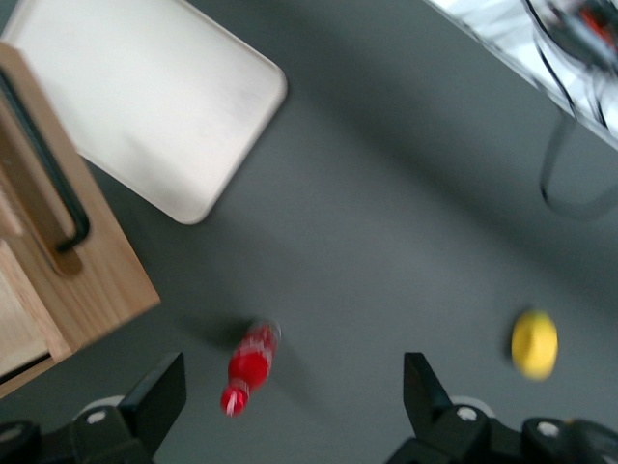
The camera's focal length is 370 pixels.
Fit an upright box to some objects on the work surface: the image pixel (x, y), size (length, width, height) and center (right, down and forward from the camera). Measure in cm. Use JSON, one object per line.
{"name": "red soda bottle", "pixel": [249, 366], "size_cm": [4.7, 4.7, 18.3], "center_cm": [-7.1, 16.3, 49.6]}
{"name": "yellow object", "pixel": [534, 347], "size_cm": [9.4, 4.6, 5.3], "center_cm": [32.4, 16.4, 53.5]}

